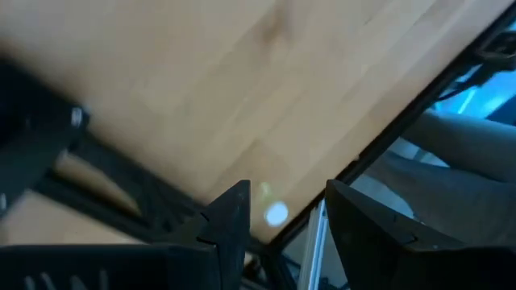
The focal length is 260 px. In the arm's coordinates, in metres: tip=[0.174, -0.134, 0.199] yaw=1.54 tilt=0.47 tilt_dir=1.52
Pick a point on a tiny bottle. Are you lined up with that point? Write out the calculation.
Tiny bottle: pixel (276, 213)
Where the gripper would land: (183, 106)
Gap right in the picture ≈ 0.115 m
Gap up in the picture ≈ -0.169 m
Picture right, in the arm's axes = (cos(yaw), sin(yaw)) = (cos(1.54), sin(1.54)) = (0.031, 1.000)
Picture up, in the arm's axes = (-sin(yaw), cos(yaw)) = (-1.000, 0.031)
Move = gap right × picture right + gap up × picture up = 0.115 × (0.031, 1.000) + (-0.169) × (-1.000, 0.031) = (0.173, 0.110) m
Target = tip + move = (0.174, -0.134) + (0.173, 0.110) = (0.347, -0.024) m
Distance to move = √(0.173² + 0.110²) = 0.205 m
Lined up (within 0.02 m)? 0.205 ≥ 0.02, so no
